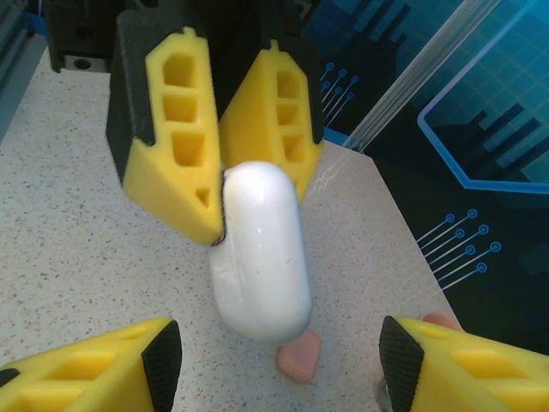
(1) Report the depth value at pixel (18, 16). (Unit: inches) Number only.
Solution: 20
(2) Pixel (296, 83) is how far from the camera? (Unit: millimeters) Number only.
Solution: 126
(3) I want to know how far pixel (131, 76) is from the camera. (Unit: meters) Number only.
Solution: 0.09
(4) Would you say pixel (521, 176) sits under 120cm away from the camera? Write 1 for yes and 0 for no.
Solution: 1
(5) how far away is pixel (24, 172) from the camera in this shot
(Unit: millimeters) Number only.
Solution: 352
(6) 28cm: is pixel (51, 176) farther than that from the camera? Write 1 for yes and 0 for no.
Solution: 1
